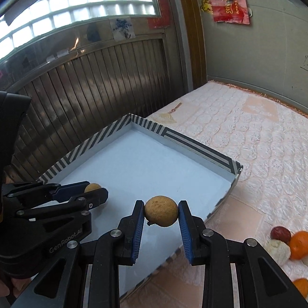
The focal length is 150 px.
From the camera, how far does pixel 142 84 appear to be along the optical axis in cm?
45.7

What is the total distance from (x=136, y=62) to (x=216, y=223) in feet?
1.541

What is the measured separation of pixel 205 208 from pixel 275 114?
1.091 ft

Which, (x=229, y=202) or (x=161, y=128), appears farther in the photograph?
(x=161, y=128)

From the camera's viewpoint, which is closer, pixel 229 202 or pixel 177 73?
pixel 229 202

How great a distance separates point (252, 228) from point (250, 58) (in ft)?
2.087

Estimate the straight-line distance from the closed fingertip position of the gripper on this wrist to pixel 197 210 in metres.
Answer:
0.054

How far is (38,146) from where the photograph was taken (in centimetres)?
28.0

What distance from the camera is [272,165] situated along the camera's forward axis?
0.565 feet

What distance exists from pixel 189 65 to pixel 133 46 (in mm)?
285

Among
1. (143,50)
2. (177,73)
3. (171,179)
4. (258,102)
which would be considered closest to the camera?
(171,179)

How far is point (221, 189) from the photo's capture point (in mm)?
163

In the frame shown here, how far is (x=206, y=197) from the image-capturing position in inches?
6.31

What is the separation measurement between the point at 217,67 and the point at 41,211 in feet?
2.475

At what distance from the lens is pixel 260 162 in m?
0.181

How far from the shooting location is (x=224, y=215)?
14.0 cm

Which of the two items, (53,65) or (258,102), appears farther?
(258,102)

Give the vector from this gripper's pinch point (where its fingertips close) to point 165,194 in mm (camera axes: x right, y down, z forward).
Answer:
(9, 1, 49)

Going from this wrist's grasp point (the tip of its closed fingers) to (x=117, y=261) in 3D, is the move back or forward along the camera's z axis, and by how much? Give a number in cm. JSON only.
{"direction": "back", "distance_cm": 6.8}

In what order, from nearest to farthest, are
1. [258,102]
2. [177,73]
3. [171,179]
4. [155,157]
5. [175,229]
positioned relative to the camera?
1. [175,229]
2. [171,179]
3. [155,157]
4. [258,102]
5. [177,73]

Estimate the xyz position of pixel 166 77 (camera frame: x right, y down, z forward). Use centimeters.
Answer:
(4.6, -30.2, 51.5)

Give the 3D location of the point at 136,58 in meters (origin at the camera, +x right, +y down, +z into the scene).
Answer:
(-0.057, -0.308, 0.393)

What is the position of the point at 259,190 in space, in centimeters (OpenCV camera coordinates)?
(13.8, 4.5, 14.9)

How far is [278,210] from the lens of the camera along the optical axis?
122 mm

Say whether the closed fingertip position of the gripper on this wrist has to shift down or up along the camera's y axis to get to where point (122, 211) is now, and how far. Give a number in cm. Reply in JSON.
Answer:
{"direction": "down", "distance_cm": 2.2}

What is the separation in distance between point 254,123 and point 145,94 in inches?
14.30

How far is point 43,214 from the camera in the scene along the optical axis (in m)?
0.077
